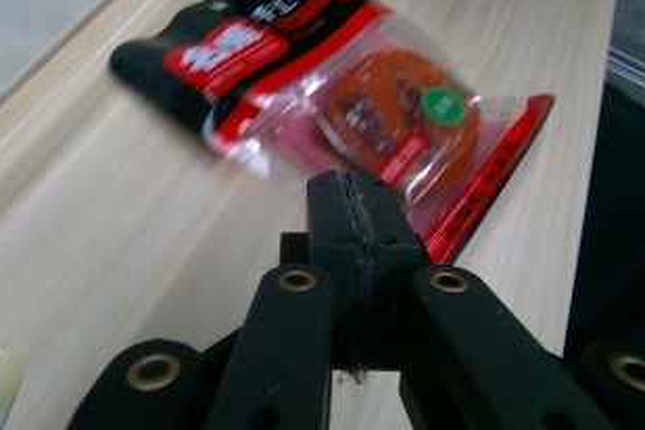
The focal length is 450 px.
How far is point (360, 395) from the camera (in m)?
0.141
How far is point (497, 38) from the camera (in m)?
0.228
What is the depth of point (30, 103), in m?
0.168
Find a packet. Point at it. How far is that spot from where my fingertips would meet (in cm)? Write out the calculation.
Where the fingertips would meet: at (343, 209), depth ≈ 11.4 cm
Packet: at (284, 67), depth ≈ 17.3 cm
Ahead = object depth − fingertip depth = 17.3 − 11.4 = 5.9 cm
Right of the fingertips ≈ -1.7 cm
Down from the fingertips ≈ -5.0 cm
Total distance = √(ahead² + right² + down²) = √(5.9² + (-1.7)² + (-5.0)²) = 7.9 cm
